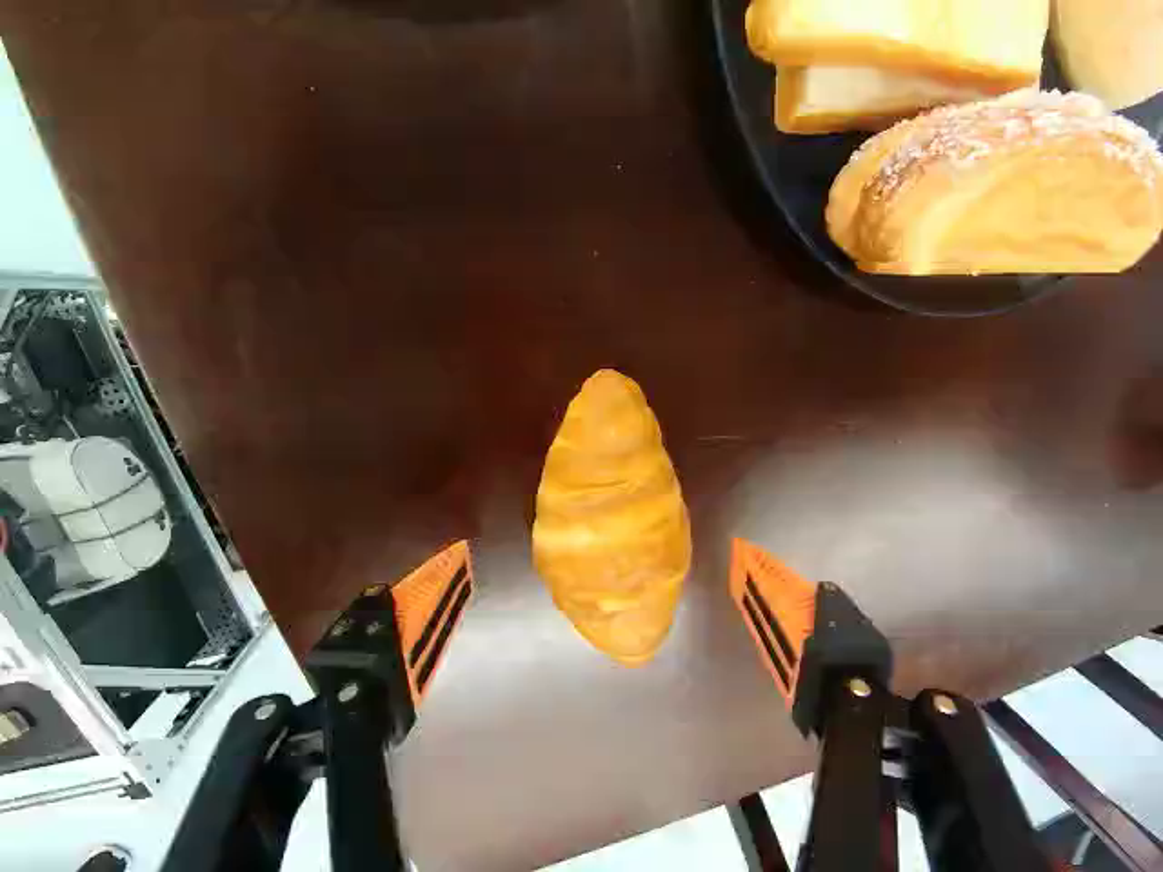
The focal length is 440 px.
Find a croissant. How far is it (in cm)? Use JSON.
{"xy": [611, 527], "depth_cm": 16.7}
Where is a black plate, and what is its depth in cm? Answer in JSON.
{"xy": [796, 168], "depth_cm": 17.3}
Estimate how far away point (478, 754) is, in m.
0.24
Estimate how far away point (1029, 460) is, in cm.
25.4
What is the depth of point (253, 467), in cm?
17.5
